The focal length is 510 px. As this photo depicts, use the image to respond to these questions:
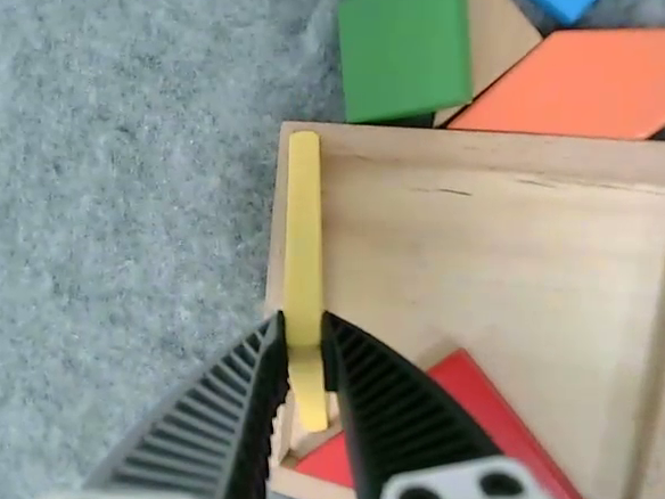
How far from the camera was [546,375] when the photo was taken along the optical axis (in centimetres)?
13.9

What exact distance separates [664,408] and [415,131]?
0.309ft

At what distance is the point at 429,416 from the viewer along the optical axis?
0.09m

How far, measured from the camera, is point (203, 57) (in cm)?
16.3

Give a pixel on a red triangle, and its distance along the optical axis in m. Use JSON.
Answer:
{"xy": [481, 398], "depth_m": 0.144}

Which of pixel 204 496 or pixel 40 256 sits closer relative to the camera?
pixel 204 496

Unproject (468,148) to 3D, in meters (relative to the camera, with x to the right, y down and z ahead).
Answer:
(0.036, -0.026, 0.135)

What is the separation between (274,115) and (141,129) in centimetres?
4.9

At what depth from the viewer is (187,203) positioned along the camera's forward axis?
0.18 m

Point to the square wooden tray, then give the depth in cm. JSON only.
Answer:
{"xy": [492, 269], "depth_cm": 14.0}

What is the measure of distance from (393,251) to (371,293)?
1.4 centimetres

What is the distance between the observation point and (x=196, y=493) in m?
0.08

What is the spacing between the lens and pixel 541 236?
0.14 metres

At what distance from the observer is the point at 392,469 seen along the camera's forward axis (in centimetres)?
8.0

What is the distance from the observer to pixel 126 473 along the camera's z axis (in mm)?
83

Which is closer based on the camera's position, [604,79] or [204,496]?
[204,496]

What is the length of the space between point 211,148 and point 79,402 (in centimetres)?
12.2

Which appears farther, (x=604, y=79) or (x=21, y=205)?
(x=21, y=205)

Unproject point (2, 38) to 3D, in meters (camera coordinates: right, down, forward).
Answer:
(-0.116, -0.075, 0.186)
